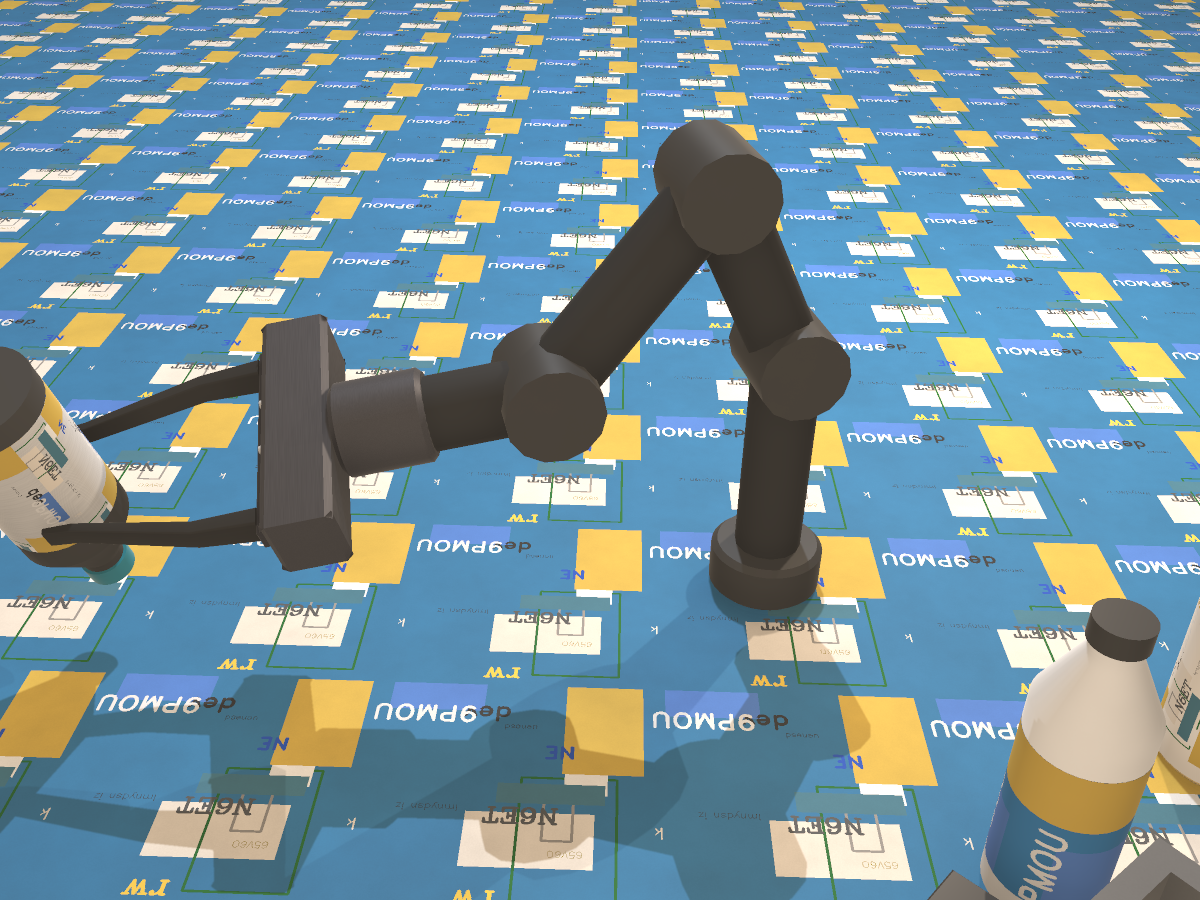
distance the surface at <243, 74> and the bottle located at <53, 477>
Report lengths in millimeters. 1470 mm
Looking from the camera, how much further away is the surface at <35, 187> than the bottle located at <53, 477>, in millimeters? 841 mm
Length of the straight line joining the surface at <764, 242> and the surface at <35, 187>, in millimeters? 1157 mm
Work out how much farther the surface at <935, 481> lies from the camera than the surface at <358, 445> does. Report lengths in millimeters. 295 mm
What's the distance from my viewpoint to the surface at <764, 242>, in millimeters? 700 mm
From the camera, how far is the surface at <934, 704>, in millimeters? 761 mm
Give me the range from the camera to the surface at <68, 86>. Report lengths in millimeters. 1885 mm
